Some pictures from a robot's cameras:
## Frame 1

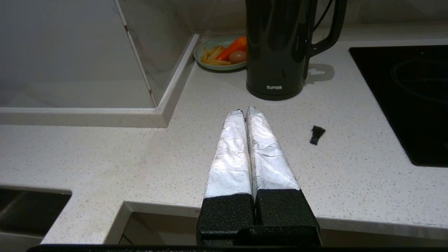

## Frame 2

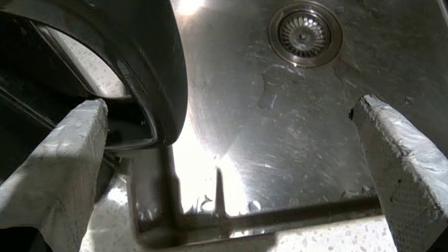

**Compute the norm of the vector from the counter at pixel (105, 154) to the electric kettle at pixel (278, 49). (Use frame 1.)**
About 0.405 meters

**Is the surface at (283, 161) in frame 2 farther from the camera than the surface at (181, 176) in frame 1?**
Yes

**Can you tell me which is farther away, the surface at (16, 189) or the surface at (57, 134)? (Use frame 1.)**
The surface at (57, 134)

